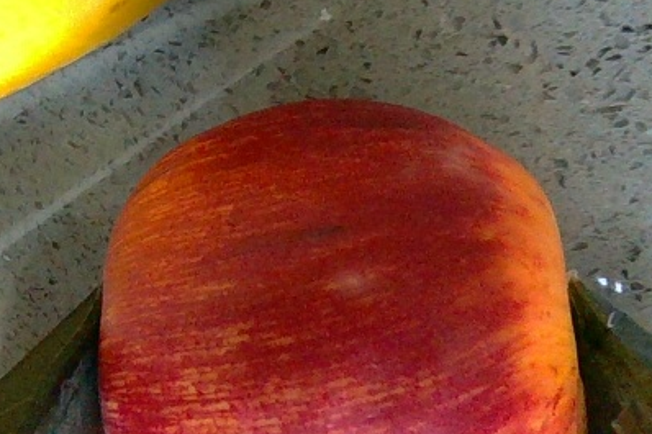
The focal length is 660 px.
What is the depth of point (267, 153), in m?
0.079
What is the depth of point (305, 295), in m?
0.069
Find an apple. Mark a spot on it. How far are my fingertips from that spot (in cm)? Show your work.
Where the fingertips would meet: pixel (336, 304), depth ≈ 10.2 cm
Apple: pixel (336, 352), depth ≈ 6.8 cm
Ahead = object depth - fingertip depth = 6.8 - 10.2 = -3.4 cm
Right of the fingertips ≈ -0.3 cm
Down from the fingertips ≈ -0.2 cm
Distance = √(ahead² + right² + down²) = √((-3.4)² + (-0.3)² + (-0.2)²) = 3.4 cm
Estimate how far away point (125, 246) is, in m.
0.085
